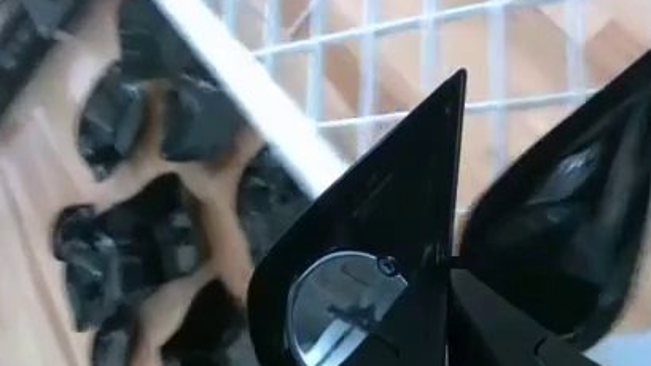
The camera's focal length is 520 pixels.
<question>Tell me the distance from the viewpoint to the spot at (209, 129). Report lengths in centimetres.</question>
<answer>43.2 centimetres</answer>
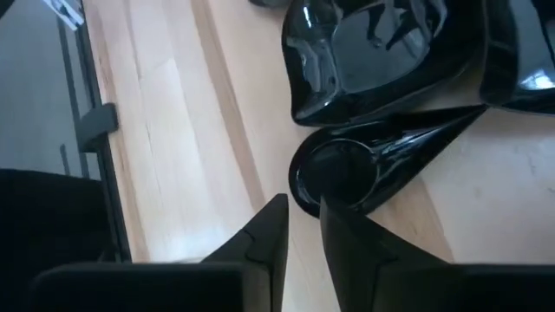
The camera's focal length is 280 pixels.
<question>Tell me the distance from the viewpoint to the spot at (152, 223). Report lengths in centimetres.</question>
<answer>24.9 centimetres</answer>
